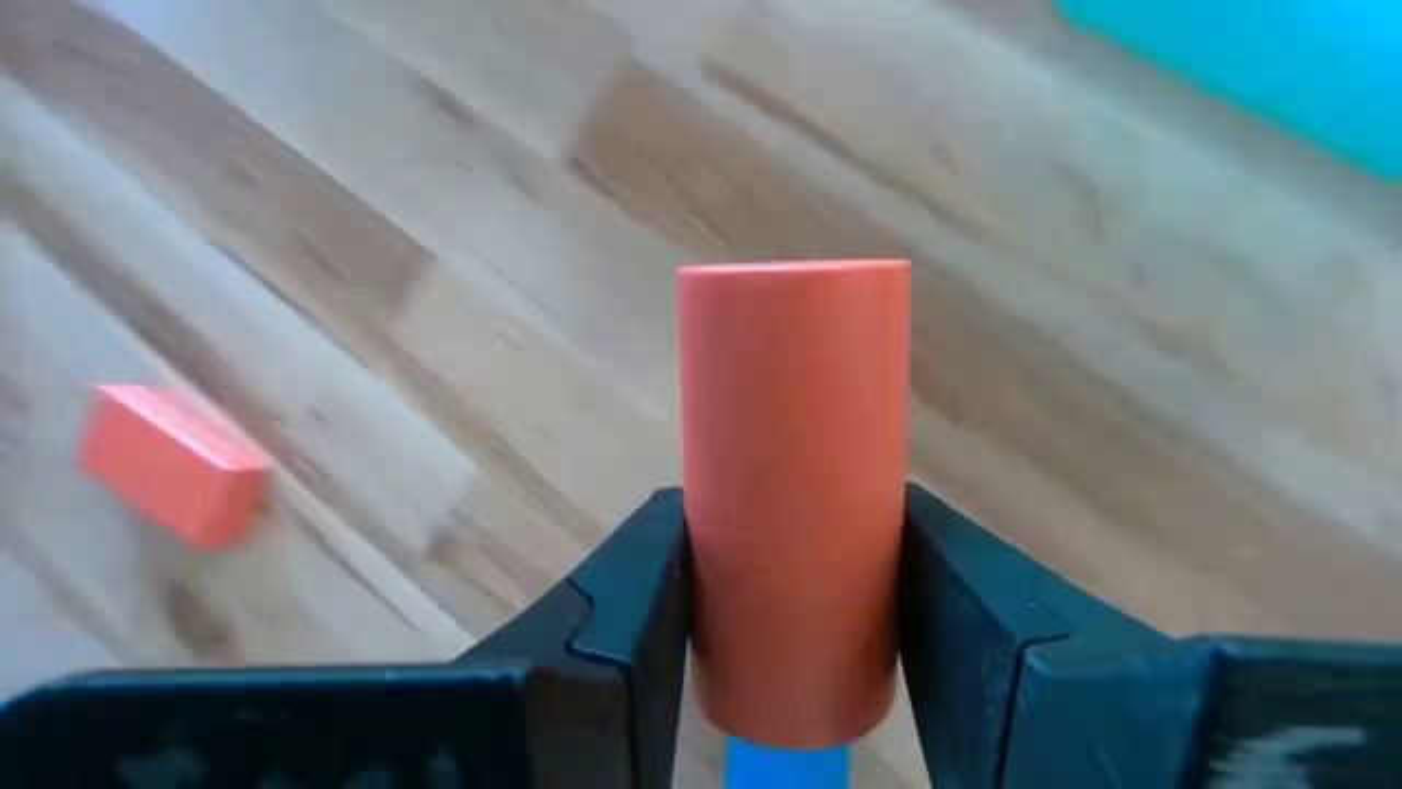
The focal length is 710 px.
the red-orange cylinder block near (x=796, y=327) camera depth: 81 millimeters
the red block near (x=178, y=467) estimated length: 65 millimeters
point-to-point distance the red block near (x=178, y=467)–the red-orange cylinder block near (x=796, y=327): 235 millimeters
